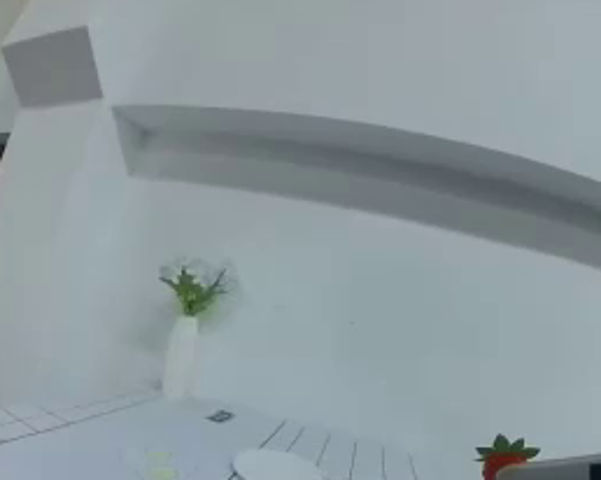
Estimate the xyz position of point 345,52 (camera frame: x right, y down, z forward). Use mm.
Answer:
(103, -474, 861)

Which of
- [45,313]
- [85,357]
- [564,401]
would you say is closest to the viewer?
[564,401]

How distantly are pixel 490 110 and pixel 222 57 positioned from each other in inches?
27.30

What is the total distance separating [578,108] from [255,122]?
80.7cm

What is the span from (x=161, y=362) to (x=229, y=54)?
85.4 centimetres

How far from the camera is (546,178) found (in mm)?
744

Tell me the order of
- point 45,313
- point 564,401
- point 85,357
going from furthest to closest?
point 85,357 → point 45,313 → point 564,401

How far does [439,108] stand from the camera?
771 millimetres

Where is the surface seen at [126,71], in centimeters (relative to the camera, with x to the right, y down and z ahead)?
(-51.8, -51.6, 101.0)

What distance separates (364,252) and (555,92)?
628mm

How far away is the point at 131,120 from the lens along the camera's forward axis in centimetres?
106.5

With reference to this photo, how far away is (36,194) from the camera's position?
0.94 meters

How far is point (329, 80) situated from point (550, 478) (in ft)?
2.90

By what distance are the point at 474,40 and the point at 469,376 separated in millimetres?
849

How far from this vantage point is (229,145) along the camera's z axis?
3.461 feet

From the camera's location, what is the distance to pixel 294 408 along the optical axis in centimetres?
82.0

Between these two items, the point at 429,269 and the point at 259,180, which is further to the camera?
the point at 259,180

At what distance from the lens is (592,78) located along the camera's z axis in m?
0.71

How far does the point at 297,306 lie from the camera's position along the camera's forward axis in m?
0.89

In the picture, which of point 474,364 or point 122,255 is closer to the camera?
point 474,364

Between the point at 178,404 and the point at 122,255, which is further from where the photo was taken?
the point at 122,255

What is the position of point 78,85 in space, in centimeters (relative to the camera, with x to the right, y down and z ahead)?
(-65.3, -47.4, 96.8)

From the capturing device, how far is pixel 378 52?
0.84 meters
